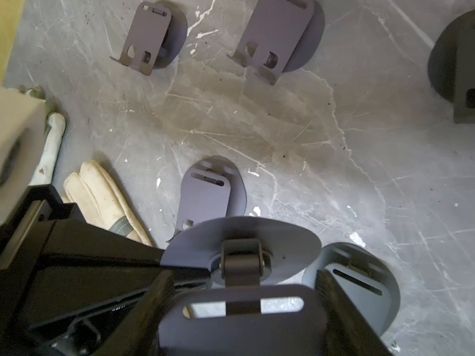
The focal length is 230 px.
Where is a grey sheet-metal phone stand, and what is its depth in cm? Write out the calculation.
Pixel: (282, 35)
Edge pixels: (250, 18), (314, 53)
Size in pixels = sqrt((314 - 250)^2 + (53 - 18)^2) = 73 px
True size: about 7.6 cm
Depth = focal length * true size / size in pixels = 230 * 7.6 / 73 = 23.9 cm
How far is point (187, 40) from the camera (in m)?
0.30
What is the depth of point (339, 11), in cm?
23.8
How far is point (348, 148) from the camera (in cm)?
22.9
